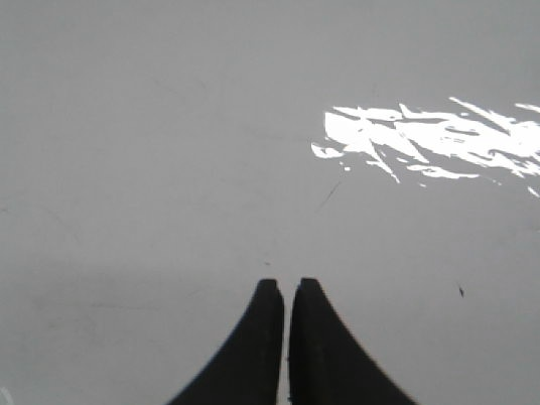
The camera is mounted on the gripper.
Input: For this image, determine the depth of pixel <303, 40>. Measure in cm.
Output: Pixel <303, 40> sits about 23.1 cm away.
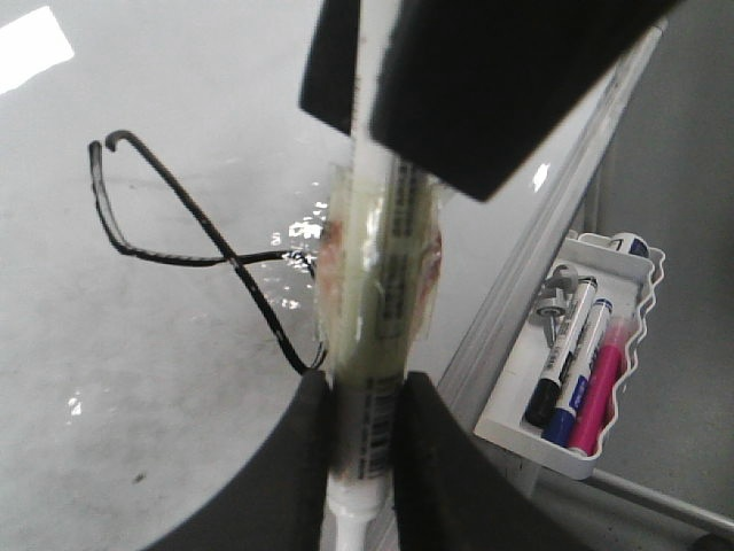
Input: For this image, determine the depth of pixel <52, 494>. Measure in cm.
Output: Pixel <52, 494> sits about 14.2 cm away.
